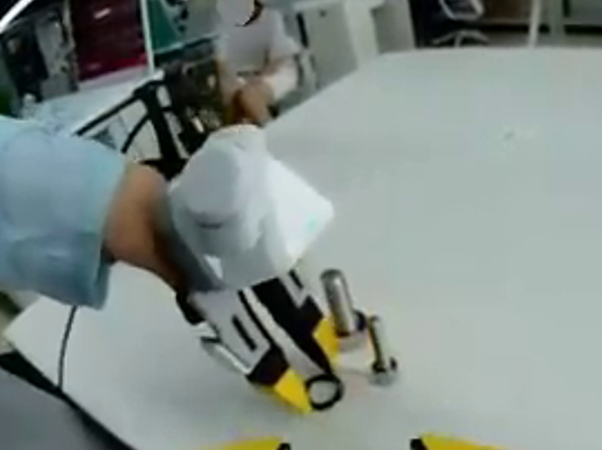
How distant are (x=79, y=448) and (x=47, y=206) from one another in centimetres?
22.2

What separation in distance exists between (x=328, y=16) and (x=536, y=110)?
3247mm

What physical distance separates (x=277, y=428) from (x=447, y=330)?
0.151 m

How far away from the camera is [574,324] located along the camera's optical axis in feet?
1.038

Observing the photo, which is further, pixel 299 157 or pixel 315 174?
pixel 299 157

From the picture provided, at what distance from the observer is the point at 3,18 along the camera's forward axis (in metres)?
4.771

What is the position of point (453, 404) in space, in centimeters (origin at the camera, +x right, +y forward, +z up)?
(10.3, 29.4, -12.3)

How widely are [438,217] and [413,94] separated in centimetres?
47.7

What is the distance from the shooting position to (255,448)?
9.9 centimetres

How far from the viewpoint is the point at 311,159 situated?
0.727m

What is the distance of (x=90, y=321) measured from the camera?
506 mm

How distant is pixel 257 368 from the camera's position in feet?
0.942

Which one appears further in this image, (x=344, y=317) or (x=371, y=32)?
(x=371, y=32)

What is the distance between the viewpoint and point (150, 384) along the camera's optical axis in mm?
394

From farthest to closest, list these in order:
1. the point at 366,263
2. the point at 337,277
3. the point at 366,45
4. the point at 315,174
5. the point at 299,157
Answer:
the point at 366,45 > the point at 299,157 > the point at 315,174 > the point at 366,263 > the point at 337,277

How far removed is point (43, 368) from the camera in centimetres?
45.4

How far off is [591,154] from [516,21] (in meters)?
5.050

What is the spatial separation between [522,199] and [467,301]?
0.176 metres

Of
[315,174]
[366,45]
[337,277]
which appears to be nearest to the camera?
[337,277]

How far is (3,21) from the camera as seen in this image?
4777mm

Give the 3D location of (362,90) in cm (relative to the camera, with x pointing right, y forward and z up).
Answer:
(13.3, 100.8, 29.8)

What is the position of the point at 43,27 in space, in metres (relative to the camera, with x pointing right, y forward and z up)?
(-2.931, 4.433, 2.218)

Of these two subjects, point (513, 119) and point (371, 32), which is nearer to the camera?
point (513, 119)
